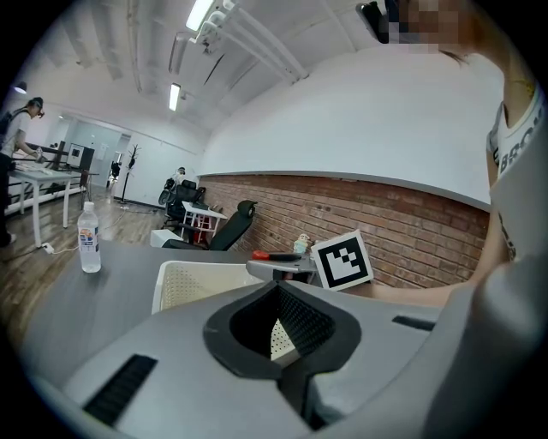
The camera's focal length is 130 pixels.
Q: How far is the spot at column 259, row 146 from where the picture was taken, in m? Round it.
A: About 1.4m from the camera.
Q: Please report the distance between the lens and the spot at column 226, row 169. (in m) Round it.
A: Roughly 2.0m.
Q: Can you tell how far the box seen at column 185, row 282 is from the camera, in m? Round it.
A: Maybe 0.3m.
Q: What is the depth value of the spot at column 169, row 221, in m? Round it.
A: I'd estimate 2.6m.
Q: Is it the spot at column 248, row 243 or the spot at column 174, row 160 that's farther from the camera?
A: It's the spot at column 174, row 160.
